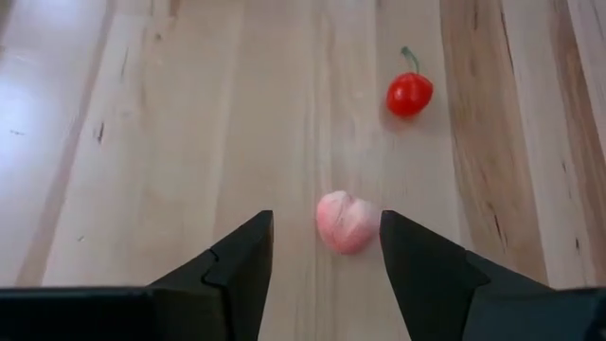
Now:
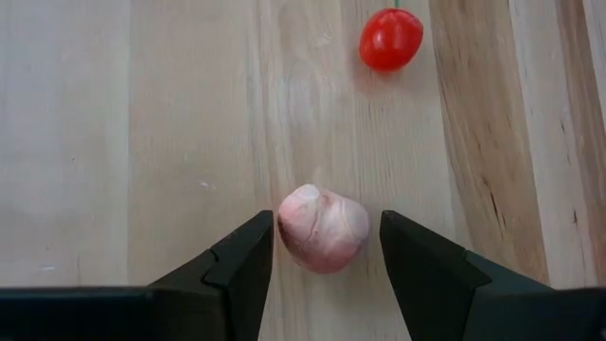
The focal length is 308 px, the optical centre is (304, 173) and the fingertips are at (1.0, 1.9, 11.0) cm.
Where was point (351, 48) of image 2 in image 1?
[382, 100]
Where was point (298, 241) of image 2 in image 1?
[328, 224]
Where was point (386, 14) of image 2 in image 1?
[406, 76]
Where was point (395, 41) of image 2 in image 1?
[411, 94]
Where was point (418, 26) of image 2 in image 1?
[429, 84]
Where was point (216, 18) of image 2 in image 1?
[287, 76]
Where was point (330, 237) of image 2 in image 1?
[352, 222]
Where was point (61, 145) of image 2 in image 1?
[181, 155]
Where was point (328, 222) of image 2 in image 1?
[350, 212]
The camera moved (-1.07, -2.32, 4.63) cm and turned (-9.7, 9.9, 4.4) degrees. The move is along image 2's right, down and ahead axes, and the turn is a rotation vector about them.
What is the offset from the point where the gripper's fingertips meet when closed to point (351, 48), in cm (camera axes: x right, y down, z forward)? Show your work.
In image 1: (382, 100)
Lens distortion: small
Without the rotation = (382, 100) rotated by (9.7, -9.9, -4.4) degrees = (322, 41)
Shift in x = 322 - 351 = -29 px
Pixels from centre = 322 - 304 = 18 px
Depth = (focal length * move right - pixels from centre * move ahead) / shift = (308 * (-1.07) - 18 * 4.63) / (-29) = (-329.56 - 83.34) / (-29) = -412.9 / (-29) = 14.2 cm
Right of the camera = (x - centre x) * depth / focal length = (351 - 304) * 14.2 / 308 = 2.2 cm
Down from the camera = (y - centre y) * depth / focal length = (48 - 173) * 14.2 / 308 = -5.8 cm
Offset = (right, down, depth) - fingertips = (2.2, -5.8, 14.2) - (1.0, 1.9, 11.0) = (1.2, -7.7, 3.2) cm
Between the fingers? no
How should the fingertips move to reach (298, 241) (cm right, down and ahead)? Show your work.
In image 1: (328, 224)
Lens distortion: small
Without the rotation = (328, 224) rotated by (9.7, -9.9, -4.4) degrees = (276, 171)
Shift in y = 171 - 241 = -70 px
Pixels from centre = 171 - 173 = -2 px
Depth = (focal length * move down - pixels from centre * move ahead) / shift = (308 * (-2.32) - (-2) * 4.63) / (-70) = (-714.56 - (-9.26)) / (-70) = -705.3 / (-70) = 10.1 cm
Right of the camera = (x - centre x) * depth / focal length = (298 - 304) * 10.1 / 308 = -0.2 cm
Down from the camera = (y - centre y) * depth / focal length = (241 - 173) * 10.1 / 308 = 2.2 cm
Offset = (right, down, depth) - fingertips = (-0.2, 2.2, 10.1) - (1.0, 1.9, 11.0) = (-1.2, 0.3, -0.9) cm
Between the fingers? yes
